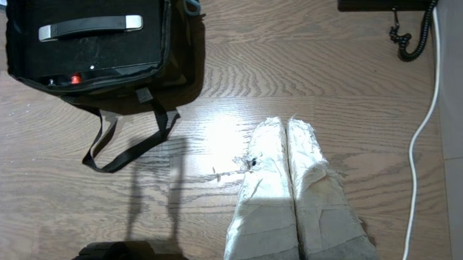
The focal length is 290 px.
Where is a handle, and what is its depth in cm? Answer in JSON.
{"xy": [128, 22], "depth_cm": 52.9}
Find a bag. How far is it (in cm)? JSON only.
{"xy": [99, 49], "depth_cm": 53.0}
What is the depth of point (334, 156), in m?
0.63
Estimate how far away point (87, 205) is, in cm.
64.5
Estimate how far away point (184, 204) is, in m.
0.64
